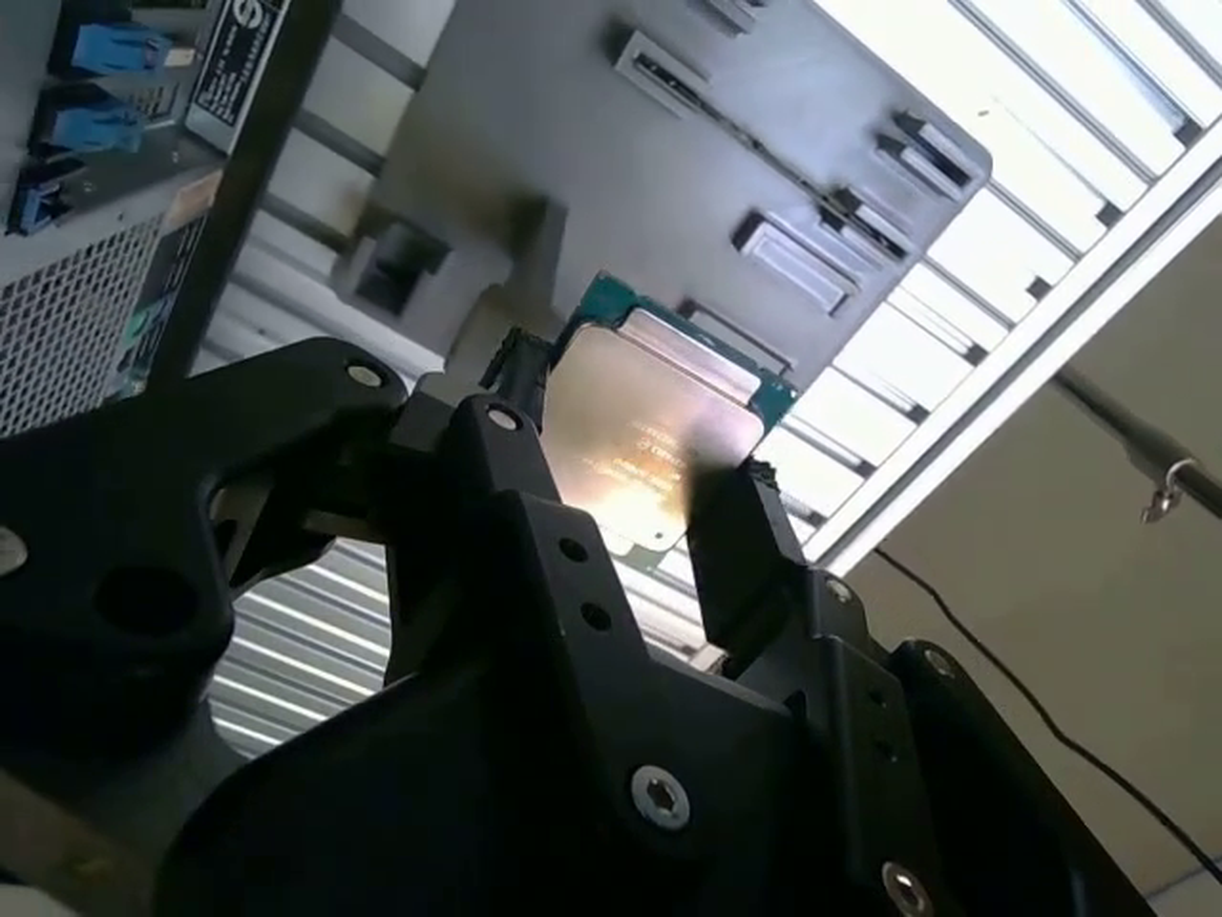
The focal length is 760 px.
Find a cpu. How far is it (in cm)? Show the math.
Location: (646, 423)
Edges: (545, 359), (703, 465)
Apparent size = √((703 − 545)² + (465 − 359)²) = 190 px
Physical size ≈ 3.6 cm
Depth = focal length × physical size ÷ apparent size = 760 × 3.6 ÷ 190 = 14.4 cm
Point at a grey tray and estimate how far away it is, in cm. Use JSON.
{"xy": [573, 113], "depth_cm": 30.4}
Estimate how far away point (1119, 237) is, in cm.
33.9
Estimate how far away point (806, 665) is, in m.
0.099
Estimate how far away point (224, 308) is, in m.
0.349
